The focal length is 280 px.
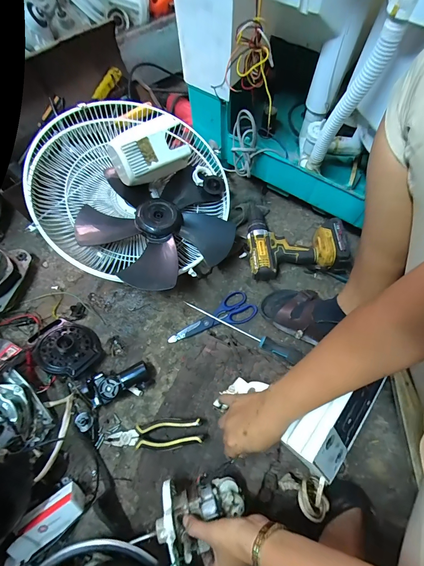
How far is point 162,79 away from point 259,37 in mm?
502

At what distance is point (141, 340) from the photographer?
2.082 ft

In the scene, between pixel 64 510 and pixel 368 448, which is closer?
pixel 64 510

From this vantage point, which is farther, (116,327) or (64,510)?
(116,327)

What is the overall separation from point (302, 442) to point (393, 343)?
18.1cm

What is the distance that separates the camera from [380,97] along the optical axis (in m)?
0.456

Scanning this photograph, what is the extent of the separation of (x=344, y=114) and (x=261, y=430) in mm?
544

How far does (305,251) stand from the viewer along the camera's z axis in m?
0.640

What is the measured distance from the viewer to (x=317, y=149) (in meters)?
0.575

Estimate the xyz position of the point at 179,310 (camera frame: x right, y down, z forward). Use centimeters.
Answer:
(-7.7, 6.6, 65.9)

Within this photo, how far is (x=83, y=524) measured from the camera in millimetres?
473

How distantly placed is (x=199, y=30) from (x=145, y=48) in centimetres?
40.1

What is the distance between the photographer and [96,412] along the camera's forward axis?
57.9 centimetres

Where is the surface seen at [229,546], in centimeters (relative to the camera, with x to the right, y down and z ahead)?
(2.3, 33.7, 35.8)

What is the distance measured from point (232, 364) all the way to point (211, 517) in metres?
0.250

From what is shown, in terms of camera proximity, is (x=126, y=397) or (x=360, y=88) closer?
(x=360, y=88)

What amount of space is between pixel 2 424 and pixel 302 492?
1.669ft

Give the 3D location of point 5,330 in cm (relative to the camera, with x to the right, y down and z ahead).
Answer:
(-47.2, 10.8, 63.9)

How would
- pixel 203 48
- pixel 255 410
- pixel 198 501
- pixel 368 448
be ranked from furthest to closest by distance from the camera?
pixel 368 448 > pixel 203 48 > pixel 198 501 > pixel 255 410

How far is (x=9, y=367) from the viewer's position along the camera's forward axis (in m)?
0.547

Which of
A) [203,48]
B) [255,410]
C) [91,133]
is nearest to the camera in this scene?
[255,410]

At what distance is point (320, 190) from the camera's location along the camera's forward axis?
616 mm

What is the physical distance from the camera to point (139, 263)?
583 millimetres
